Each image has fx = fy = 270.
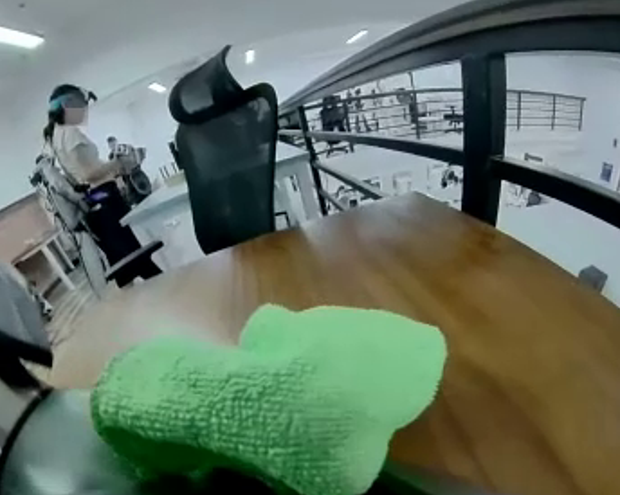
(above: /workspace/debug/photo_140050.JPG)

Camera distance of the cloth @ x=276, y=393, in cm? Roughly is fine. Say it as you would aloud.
Six centimetres
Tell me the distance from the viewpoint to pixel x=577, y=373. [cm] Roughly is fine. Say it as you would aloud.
Twelve centimetres
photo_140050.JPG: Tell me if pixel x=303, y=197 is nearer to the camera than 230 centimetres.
Yes
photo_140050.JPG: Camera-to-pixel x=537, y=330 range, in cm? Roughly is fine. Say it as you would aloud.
Sixteen centimetres
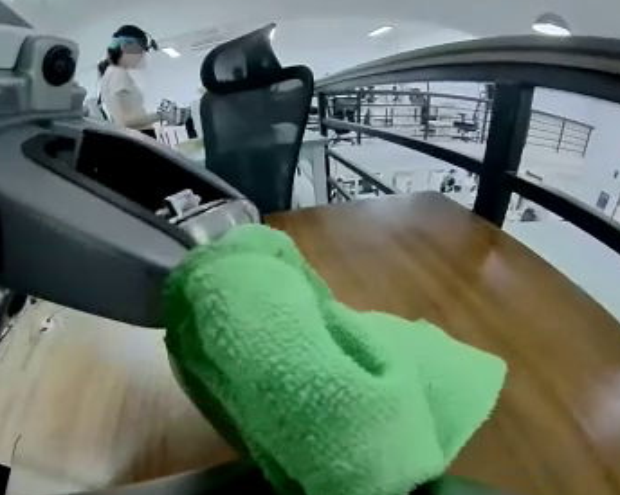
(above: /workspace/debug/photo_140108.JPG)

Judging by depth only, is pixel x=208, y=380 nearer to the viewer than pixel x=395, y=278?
Yes
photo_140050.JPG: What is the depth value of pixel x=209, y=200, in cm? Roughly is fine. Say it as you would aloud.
Ninety-five centimetres
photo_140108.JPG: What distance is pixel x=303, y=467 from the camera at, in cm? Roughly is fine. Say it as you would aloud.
Five centimetres
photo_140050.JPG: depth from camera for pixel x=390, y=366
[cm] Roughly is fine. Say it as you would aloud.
Eight centimetres
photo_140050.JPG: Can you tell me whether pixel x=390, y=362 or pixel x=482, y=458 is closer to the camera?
Pixel x=390, y=362
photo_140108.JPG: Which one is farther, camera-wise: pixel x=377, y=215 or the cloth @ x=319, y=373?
Pixel x=377, y=215
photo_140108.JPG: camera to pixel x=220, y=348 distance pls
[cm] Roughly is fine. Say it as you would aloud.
Six centimetres
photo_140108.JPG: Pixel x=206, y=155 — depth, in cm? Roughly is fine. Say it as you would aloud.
One hundred two centimetres
